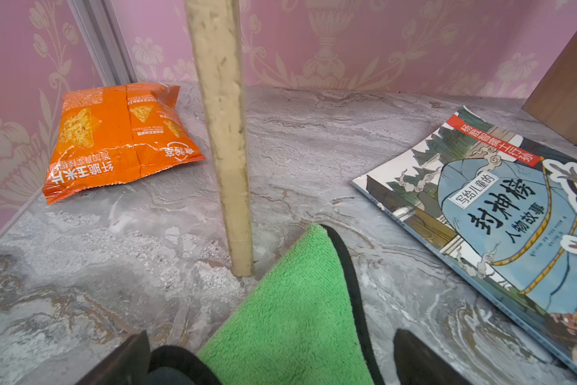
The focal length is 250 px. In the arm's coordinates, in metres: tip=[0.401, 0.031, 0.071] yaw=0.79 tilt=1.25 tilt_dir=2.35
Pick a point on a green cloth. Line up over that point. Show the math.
Green cloth: pixel (283, 355)
Going straight down, the gripper lands at: (268, 377)
Error right in the image ≈ 0.008 m
Error up in the image ≈ 0.009 m
Image right, in the arm's axes = (cos(yaw), sin(yaw)) = (cos(0.79), sin(0.79)) = (0.704, 0.710)
Image up, in the arm's axes = (-sin(yaw), cos(yaw)) = (-0.710, 0.704)
Move = error right * image right + error up * image up = 0.008 * (0.704, 0.710) + 0.009 * (-0.710, 0.704) = (-0.001, 0.012) m
Goal = tip + move = (0.401, 0.031) + (-0.001, 0.012) = (0.400, 0.043) m
Distance to move = sqrt((-0.001)^2 + 0.012^2) = 0.012 m
Lined up already (within 0.02 m)? 0.012 < 0.02, so yes
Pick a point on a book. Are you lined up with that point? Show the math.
Book: pixel (523, 217)
Going straight down, the gripper lands at: (268, 377)
Error right in the image ≈ 0.209 m
Error up in the image ≈ 0.103 m
Image right, in the arm's axes = (cos(yaw), sin(yaw)) = (cos(0.79), sin(0.79)) = (0.704, 0.710)
Image up, in the arm's axes = (-sin(yaw), cos(yaw)) = (-0.710, 0.704)
Move = error right * image right + error up * image up = 0.209 * (0.704, 0.710) + 0.103 * (-0.710, 0.704) = (0.074, 0.221) m
Goal = tip + move = (0.401, 0.031) + (0.074, 0.221) = (0.475, 0.252) m
Distance to move = sqrt(0.074^2 + 0.221^2) = 0.233 m
Lined up (within 0.02 m)? 0.233 >= 0.02, so no
